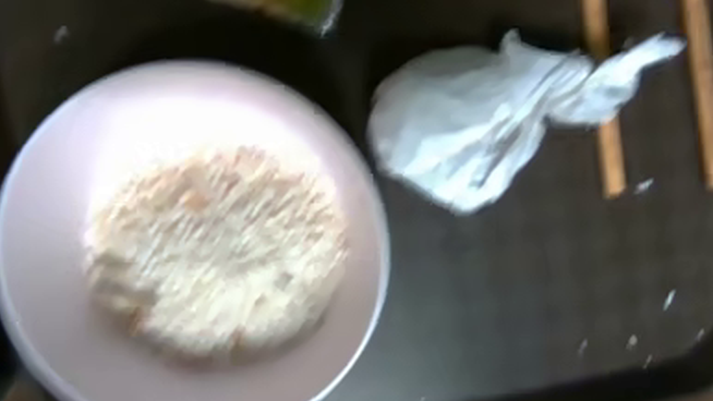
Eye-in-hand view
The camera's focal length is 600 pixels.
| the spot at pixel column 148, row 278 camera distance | 0.22 meters |
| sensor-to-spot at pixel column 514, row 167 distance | 0.22 meters |
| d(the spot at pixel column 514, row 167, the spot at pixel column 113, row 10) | 0.16 meters |
